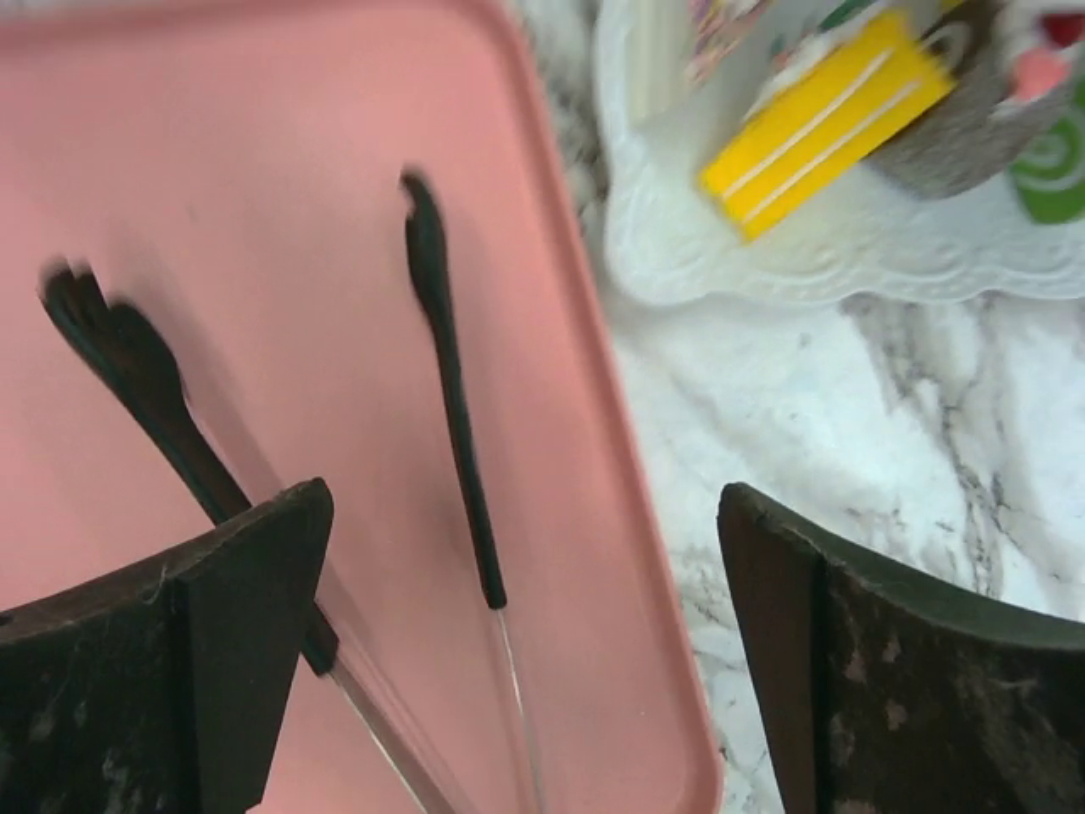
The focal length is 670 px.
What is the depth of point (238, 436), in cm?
19.9
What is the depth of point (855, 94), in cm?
20.1
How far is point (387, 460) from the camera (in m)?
0.21
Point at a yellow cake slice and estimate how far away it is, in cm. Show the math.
Location: (828, 121)
Edges: (790, 87), (852, 163)
Apparent size = √((852 − 790)² + (163 − 87)²) = 98 px
Actual size ≈ 3.1 cm
Depth = focal length × actual size ÷ apparent size = 670 × 3.1 ÷ 98 = 21.2 cm
